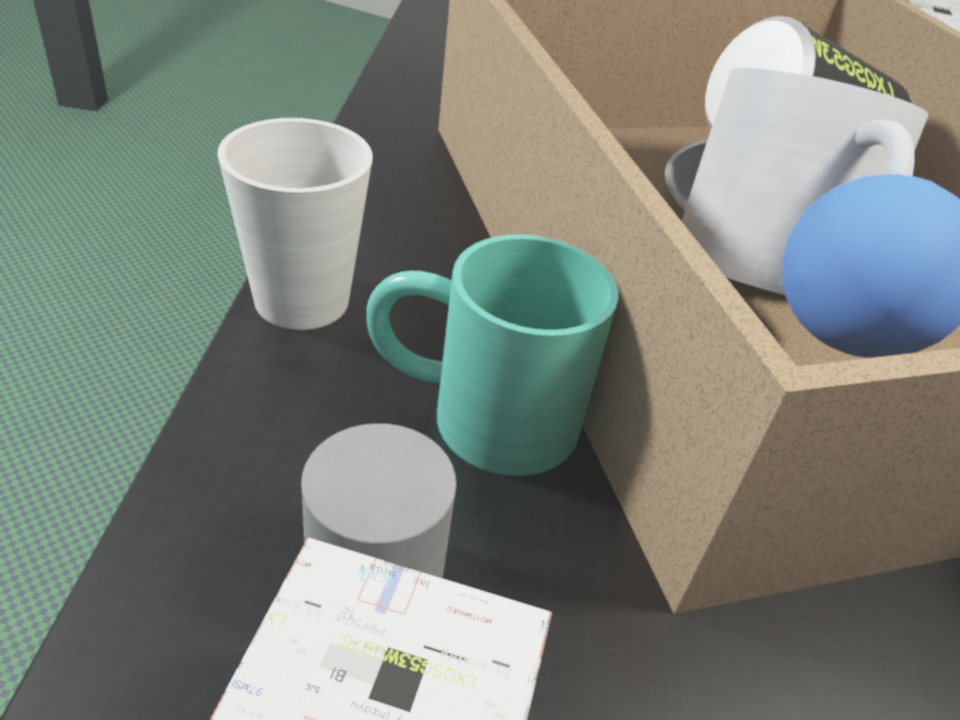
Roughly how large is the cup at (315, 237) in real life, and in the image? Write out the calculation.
True size ≈ 10.0 cm
Edge pixels: (286, 119), (336, 319)
Size in the image = √((336 - 286)² + (319 - 119)²) = 206 px
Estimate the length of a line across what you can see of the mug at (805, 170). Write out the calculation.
True size ≈ 9.1 cm
Edge pixels: (767, 289), (834, 81)
Size in the image = √((834 - 767)² + (289 - 81)²) = 219 px
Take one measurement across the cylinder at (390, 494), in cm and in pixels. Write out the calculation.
True size ≈ 5.1 cm
Edge pixels: (303, 471), (451, 510)
Size in the image = √((451 - 303)² + (510 - 471)²) = 153 px
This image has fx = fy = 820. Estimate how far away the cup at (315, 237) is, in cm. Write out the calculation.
Depth = focal length × true size / size in the image = 820 × 10.0 / 206 = 39.8 cm
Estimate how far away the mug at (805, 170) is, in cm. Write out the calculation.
Depth = focal length × true size / size in the image = 820 × 9.1 / 219 = 34.1 cm
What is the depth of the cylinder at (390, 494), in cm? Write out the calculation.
Depth = focal length × true size / size in the image = 820 × 5.1 / 153 = 27.3 cm
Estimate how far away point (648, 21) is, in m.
0.572
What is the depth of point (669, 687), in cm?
29.3
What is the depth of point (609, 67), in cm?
58.8
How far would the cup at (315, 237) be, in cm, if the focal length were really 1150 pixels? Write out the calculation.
Depth = focal length × true size / size in the image = 1150 × 10.0 / 206 = 55.8 cm
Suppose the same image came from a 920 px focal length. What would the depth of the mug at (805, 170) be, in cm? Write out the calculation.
Depth = focal length × true size / size in the image = 920 × 9.1 / 219 = 38.2 cm
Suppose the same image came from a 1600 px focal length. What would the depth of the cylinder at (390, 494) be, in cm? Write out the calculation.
Depth = focal length × true size / size in the image = 1600 × 5.1 / 153 = 53.3 cm
